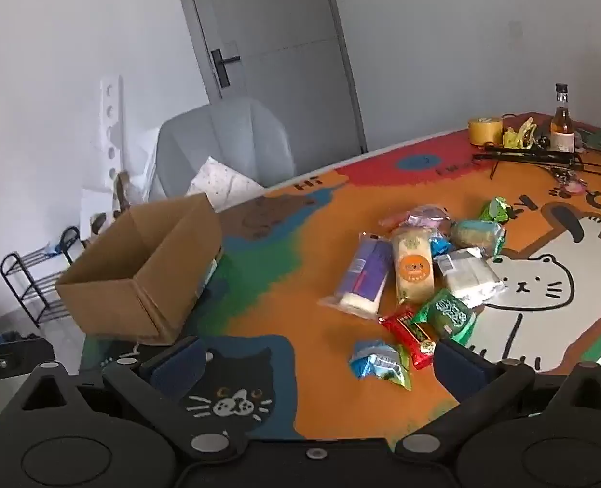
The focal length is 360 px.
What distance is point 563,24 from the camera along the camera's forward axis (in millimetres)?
640

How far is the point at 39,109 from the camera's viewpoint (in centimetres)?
157.3

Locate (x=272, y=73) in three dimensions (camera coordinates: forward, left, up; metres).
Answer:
(1.927, 0.168, 0.986)

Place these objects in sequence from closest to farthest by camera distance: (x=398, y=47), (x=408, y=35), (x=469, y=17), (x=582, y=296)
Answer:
1. (x=582, y=296)
2. (x=469, y=17)
3. (x=408, y=35)
4. (x=398, y=47)

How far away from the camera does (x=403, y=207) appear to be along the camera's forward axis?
52.9 centimetres

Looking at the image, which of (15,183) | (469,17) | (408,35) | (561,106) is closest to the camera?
(561,106)

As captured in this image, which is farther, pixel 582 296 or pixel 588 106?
pixel 588 106

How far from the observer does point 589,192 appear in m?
0.43

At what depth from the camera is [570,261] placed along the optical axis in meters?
0.33

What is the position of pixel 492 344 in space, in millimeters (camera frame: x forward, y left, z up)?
(279, -169, -88)

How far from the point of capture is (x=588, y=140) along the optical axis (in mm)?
599

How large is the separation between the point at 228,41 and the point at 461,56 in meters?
1.28

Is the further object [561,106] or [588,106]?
[588,106]

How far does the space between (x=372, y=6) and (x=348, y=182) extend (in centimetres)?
137.6

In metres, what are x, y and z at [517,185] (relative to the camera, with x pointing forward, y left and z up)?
(0.500, -0.347, 0.096)

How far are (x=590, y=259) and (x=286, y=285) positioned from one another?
37.2 cm

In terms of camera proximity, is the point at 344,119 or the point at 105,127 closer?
the point at 105,127

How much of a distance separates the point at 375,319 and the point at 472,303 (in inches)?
3.86

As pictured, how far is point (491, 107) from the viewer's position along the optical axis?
3.563 ft

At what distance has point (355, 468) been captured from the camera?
0.05 meters

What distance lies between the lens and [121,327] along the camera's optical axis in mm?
381

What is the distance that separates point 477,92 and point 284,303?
1.15 m

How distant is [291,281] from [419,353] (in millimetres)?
200
